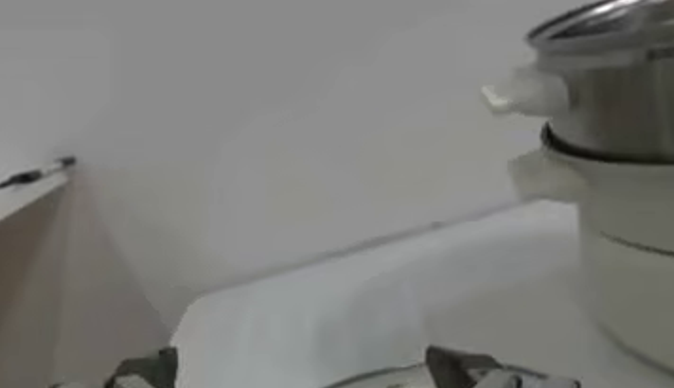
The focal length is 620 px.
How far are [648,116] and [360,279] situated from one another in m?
0.39

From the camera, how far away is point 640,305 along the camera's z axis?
405 millimetres

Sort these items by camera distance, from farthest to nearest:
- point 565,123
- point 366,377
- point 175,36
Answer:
1. point 175,36
2. point 366,377
3. point 565,123

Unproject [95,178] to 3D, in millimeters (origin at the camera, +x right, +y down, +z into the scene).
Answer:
(-305, -19, 758)

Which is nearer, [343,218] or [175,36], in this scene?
[175,36]

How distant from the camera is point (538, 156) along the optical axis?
455 mm

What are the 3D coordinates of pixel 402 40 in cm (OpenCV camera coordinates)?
(7.2, -17.3, 72.2)

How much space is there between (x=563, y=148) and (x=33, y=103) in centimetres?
61.3

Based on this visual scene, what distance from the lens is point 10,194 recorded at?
654mm

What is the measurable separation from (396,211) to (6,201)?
44.6 centimetres

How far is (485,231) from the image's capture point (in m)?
0.72

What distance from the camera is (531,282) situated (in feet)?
1.90

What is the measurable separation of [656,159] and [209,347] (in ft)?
1.45

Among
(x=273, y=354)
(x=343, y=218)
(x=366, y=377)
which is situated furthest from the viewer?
(x=343, y=218)

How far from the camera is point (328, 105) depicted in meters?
0.74

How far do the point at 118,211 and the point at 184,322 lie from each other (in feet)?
0.57

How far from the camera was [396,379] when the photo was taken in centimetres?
48.4

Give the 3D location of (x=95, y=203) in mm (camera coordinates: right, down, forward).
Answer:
(-309, 12, 766)

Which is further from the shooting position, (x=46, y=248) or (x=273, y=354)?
(x=46, y=248)

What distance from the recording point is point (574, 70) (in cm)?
38.7

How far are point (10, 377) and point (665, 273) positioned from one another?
2.677 ft

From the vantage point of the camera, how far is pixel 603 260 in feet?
1.42
